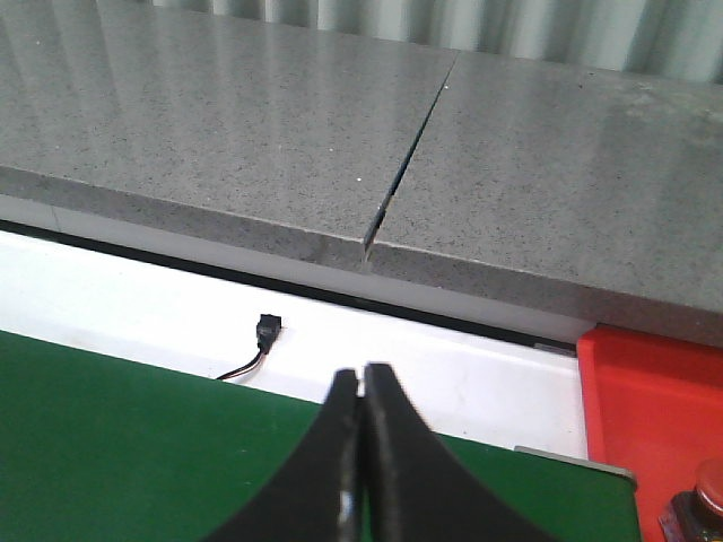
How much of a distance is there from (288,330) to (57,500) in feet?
0.835

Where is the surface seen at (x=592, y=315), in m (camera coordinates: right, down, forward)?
(0.209, 0.051, 0.498)

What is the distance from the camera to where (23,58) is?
2.724 ft

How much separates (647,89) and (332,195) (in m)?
0.611

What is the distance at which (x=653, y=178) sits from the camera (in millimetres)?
642

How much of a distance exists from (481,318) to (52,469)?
38.1 centimetres

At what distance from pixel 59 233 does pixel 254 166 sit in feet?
0.798

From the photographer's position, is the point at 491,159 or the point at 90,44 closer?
the point at 491,159

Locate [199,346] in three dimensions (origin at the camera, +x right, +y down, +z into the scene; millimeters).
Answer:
(-150, 83, 527)

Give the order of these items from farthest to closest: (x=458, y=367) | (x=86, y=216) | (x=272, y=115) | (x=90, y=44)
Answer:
(x=90, y=44) → (x=272, y=115) → (x=86, y=216) → (x=458, y=367)

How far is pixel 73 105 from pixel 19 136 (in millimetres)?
96

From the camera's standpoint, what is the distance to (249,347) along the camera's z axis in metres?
0.530

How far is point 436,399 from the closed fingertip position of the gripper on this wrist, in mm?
393

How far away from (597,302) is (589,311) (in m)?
0.012

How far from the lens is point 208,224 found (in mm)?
552

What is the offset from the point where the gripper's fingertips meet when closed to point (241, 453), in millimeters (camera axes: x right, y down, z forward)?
(-79, 95, 246)

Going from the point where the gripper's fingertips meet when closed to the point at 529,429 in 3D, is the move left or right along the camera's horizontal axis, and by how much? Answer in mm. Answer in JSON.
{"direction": "right", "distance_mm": 142}

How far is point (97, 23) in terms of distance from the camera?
0.992 metres

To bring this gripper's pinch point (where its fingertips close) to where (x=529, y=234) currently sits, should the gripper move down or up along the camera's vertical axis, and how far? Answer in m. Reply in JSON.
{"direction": "up", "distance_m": 0.055}

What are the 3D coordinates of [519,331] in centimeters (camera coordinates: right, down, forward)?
(15.9, 7.3, 55.1)

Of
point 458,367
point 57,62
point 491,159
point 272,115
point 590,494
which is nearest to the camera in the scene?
point 590,494

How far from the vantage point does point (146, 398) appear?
391 millimetres

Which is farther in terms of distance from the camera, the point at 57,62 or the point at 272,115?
the point at 57,62

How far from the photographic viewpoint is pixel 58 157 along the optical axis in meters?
0.602

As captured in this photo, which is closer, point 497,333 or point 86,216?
point 497,333

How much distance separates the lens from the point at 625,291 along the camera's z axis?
0.476 metres

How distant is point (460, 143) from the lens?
0.690 metres
